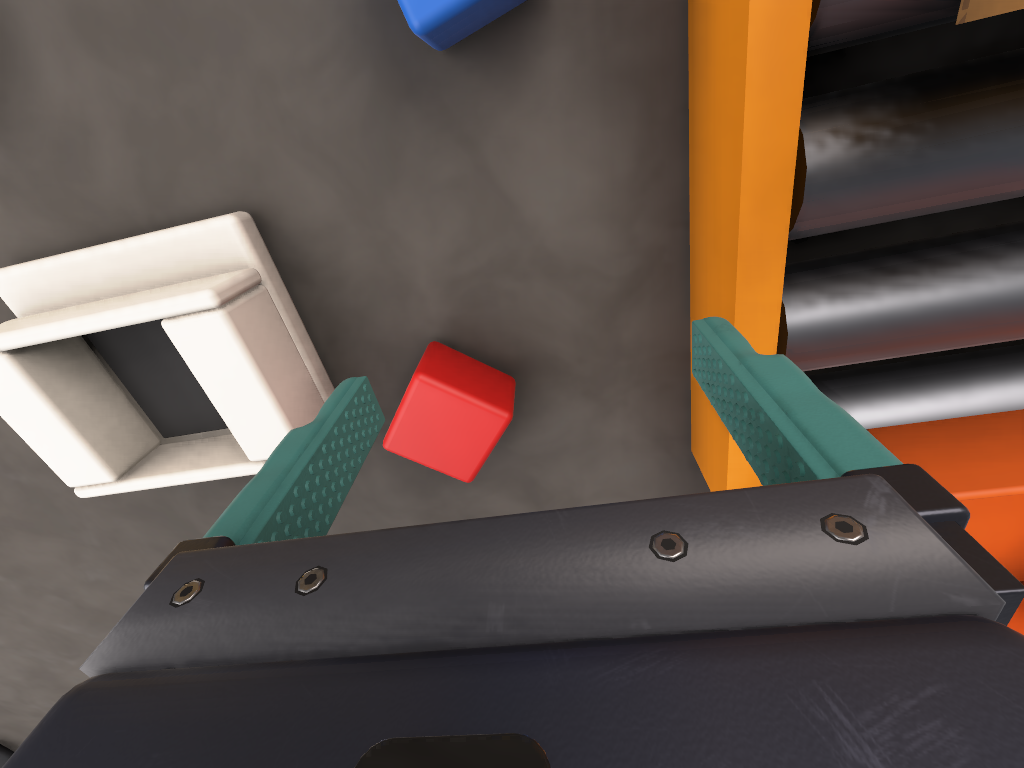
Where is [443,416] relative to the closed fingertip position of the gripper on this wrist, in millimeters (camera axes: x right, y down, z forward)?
(-38, 19, 58)

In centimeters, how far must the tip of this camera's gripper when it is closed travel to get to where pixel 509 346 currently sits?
8.3

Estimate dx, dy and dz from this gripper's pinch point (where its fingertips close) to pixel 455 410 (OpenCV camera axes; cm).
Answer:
(-3.2, 1.6, 5.6)

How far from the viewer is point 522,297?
220mm

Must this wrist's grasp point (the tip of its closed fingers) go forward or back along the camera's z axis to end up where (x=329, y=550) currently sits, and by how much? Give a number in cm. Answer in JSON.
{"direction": "back", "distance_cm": 8.5}

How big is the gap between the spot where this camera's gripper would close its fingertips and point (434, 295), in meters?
0.092

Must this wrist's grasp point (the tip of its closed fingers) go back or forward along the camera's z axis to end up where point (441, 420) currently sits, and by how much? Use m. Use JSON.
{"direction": "forward", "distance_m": 0.059}

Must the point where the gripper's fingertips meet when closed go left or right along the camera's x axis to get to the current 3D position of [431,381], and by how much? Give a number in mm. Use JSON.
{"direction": "left", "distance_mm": 42}

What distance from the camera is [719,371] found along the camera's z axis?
0.394ft

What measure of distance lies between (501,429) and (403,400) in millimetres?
49

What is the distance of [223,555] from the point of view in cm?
7.2

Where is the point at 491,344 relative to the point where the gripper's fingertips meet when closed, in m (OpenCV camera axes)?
(-0.016, -0.018, 0.081)

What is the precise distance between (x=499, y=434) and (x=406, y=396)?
0.159ft

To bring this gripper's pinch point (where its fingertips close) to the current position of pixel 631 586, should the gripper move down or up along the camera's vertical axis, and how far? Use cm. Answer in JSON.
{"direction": "down", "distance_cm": 2.8}

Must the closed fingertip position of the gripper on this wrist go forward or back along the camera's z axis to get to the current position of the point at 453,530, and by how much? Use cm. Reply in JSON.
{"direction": "back", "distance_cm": 8.6}

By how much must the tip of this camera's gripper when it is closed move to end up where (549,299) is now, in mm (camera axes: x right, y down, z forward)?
(14, -39, 67)

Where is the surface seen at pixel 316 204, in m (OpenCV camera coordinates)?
(-0.090, -0.083, 0.202)

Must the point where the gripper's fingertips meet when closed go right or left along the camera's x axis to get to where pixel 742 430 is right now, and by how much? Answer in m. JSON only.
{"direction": "right", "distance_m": 0.052}

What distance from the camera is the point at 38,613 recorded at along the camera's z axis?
1.282 feet

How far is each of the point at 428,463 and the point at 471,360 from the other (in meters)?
0.058
